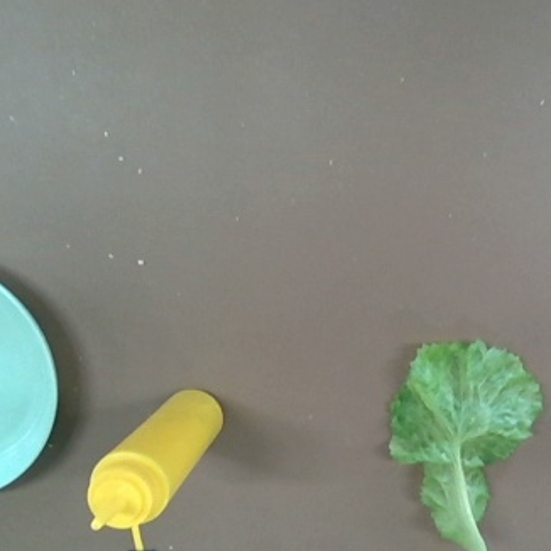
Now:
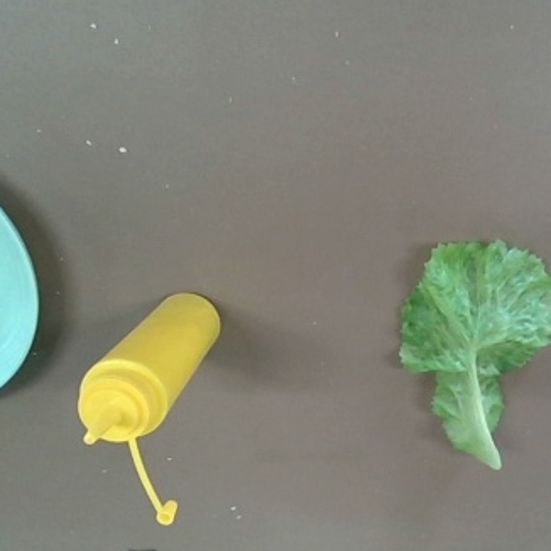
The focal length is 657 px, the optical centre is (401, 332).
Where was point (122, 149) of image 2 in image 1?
[140, 261]
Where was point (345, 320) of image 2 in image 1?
[338, 414]
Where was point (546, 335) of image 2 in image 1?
[526, 428]
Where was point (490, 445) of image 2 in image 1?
[476, 534]
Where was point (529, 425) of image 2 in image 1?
[515, 514]
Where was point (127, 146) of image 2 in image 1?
[144, 258]
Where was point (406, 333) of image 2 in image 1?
[395, 427]
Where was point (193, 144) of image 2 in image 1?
[203, 257]
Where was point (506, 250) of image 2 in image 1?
[485, 350]
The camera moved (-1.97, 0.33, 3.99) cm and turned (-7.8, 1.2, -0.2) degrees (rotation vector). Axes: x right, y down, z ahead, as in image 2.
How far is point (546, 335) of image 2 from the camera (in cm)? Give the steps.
In image 1: (526, 428)
Lens distortion: small
Corrected for the turn = (526, 428) rotated by (7.8, -1.2, 0.2) degrees = (510, 338)
Parallax in x = 510 - 546 = -36 px
Pixels from centre = 510 - 401 = 109 px
Depth = (focal length · move right - pixels from centre · move ahead) / parallax = (657 · (-1.97) - 109 · 3.99) / (-36) = (-1294.29 - 434.91) / (-36) = -1729.2 / (-36) = 48.0 cm
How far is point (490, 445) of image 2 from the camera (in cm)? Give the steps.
In image 1: (476, 534)
Lens distortion: small
Corrected for the turn = (476, 534) rotated by (7.8, -1.2, 0.2) degrees = (459, 439)
Parallax in x = 459 - 490 = -31 px
Pixels from centre = 459 - 401 = 58 px
Depth = (focal length · move right - pixels from centre · move ahead) / parallax = (657 · (-1.97) - 58 · 3.99) / (-31) = (-1294.29 - 231.42) / (-31) = -1525.71 / (-31) = 49.2 cm
